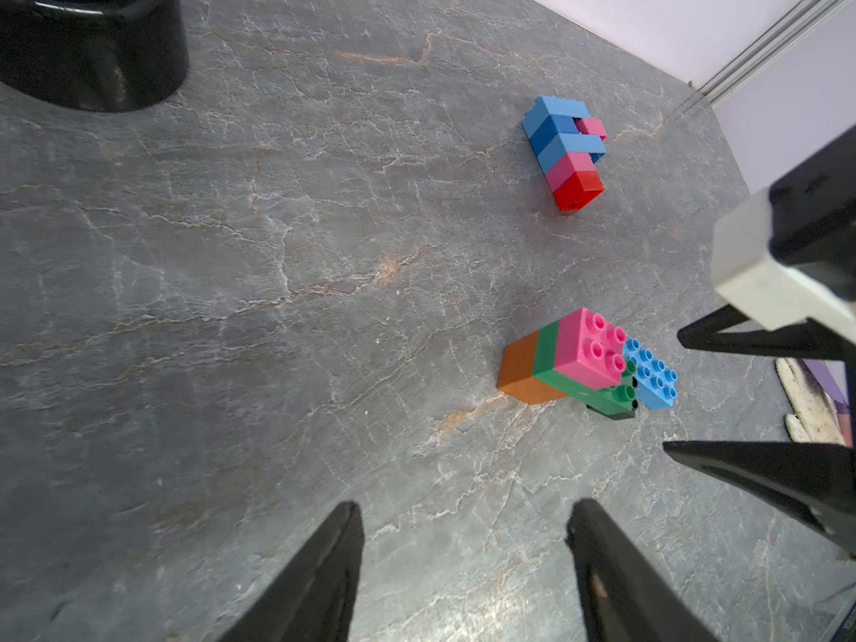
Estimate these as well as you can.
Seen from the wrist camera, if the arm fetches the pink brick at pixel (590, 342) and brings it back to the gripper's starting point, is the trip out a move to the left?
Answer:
No.
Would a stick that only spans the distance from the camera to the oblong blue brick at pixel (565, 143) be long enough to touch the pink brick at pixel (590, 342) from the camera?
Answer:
Yes.
